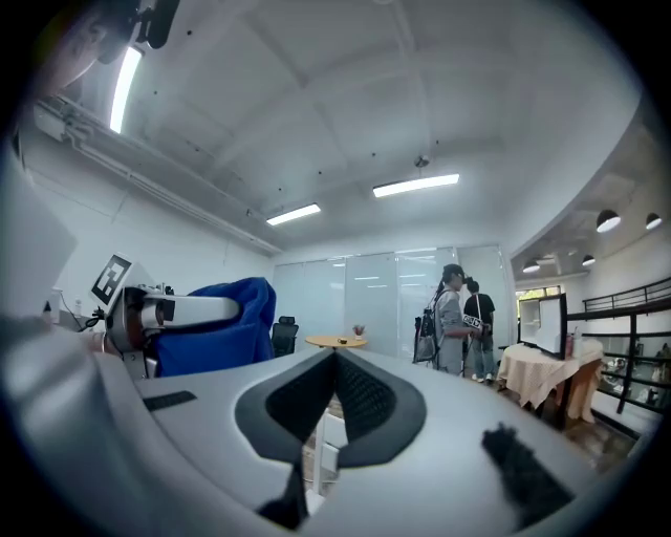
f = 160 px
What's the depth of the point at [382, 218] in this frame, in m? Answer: 3.367 meters
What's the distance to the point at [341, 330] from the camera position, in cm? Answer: 305.2 centimeters
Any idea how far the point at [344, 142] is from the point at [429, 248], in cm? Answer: 244.0 centimeters
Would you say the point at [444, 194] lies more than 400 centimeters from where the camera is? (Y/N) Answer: N
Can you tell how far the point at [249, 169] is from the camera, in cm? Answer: 266.0 centimeters
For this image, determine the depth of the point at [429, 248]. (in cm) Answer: 279.2 centimeters
